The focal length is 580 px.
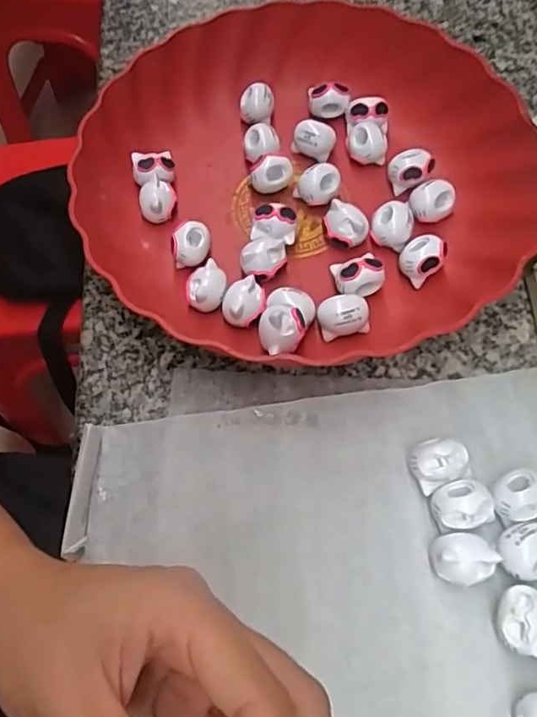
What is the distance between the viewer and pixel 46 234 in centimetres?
59.1

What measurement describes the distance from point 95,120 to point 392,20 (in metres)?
0.194

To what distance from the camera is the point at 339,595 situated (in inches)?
10.47

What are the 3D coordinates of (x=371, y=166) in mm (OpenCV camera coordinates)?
(62, -121, 369)

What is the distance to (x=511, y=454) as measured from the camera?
301 millimetres

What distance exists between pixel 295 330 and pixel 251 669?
0.168 metres

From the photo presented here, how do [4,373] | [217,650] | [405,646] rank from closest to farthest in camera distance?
[217,650]
[405,646]
[4,373]

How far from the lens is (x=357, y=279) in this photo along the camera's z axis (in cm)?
31.2

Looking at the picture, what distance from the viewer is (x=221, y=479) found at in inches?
11.04

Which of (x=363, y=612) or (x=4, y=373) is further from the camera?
(x=4, y=373)

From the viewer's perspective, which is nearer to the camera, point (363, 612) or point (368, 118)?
point (363, 612)

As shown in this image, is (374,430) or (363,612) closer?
(363,612)

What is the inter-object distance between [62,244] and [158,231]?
0.971 feet

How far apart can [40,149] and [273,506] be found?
2.156 feet

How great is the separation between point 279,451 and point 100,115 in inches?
8.64

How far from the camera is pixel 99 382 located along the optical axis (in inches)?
12.04

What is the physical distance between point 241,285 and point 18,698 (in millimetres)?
208

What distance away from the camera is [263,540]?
272mm

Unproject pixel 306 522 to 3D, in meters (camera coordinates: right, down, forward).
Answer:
(0.015, 0.076, 0.278)

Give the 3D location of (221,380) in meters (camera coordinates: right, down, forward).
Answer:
(-0.027, 0.011, 0.308)

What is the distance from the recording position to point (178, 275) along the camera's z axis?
334 millimetres

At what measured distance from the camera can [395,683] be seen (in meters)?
0.252

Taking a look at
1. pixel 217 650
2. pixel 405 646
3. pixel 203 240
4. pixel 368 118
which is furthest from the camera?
pixel 368 118
